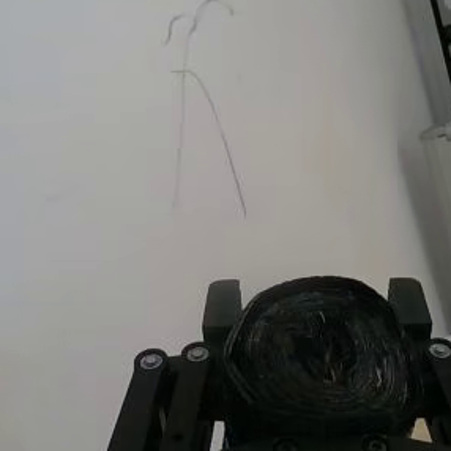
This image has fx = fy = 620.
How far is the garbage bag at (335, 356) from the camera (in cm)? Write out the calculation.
Real size ≈ 4.5 cm
Endpoints: (225, 363), (415, 351)
Apparent size = √((415 - 225)² + (363 - 351)²) = 190 px
Distance = focal length · real size / apparent size = 620 · 4.5 / 190 = 14.7 cm
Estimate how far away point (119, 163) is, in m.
0.359
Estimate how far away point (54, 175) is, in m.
0.311
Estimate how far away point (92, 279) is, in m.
0.323
